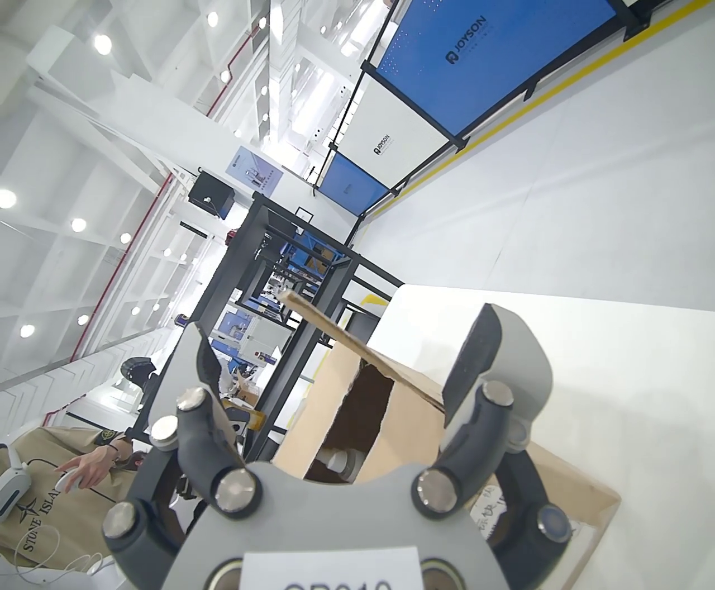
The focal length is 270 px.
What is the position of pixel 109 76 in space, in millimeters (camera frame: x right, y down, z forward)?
(-2561, -2373, 2622)

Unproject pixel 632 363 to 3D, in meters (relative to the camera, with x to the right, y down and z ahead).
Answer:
(0.237, 0.056, 0.207)

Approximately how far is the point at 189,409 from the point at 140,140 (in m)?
3.929

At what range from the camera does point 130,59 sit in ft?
9.373

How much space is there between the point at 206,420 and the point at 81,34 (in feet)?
14.448

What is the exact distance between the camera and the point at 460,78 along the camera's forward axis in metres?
1.948

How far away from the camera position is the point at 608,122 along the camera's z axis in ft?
3.638

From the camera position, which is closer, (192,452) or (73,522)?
(192,452)

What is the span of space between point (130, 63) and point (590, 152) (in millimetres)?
4611

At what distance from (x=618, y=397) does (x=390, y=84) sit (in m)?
2.731

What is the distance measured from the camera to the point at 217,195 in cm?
304.1

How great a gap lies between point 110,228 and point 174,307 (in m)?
1.741

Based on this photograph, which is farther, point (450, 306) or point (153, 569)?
point (450, 306)

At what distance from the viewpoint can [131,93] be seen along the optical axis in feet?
8.992

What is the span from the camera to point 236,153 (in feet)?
9.899

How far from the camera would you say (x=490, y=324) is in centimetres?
8.8

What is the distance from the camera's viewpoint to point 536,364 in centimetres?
7.6

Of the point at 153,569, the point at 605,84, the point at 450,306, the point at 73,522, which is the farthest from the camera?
the point at 605,84

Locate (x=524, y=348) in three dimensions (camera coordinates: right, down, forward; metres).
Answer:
(0.052, 0.016, 0.078)

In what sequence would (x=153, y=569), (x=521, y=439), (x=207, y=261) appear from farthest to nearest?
(x=207, y=261) > (x=521, y=439) > (x=153, y=569)

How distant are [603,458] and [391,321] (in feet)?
1.590

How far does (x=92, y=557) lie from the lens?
57.6cm

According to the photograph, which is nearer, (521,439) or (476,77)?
(521,439)
